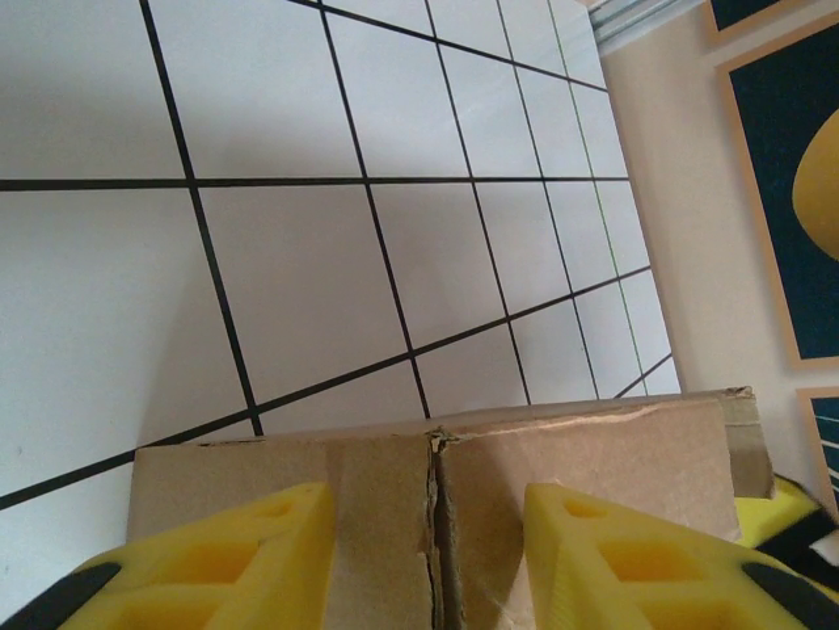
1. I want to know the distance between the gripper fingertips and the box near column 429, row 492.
About 1.4cm from the box near column 429, row 492.
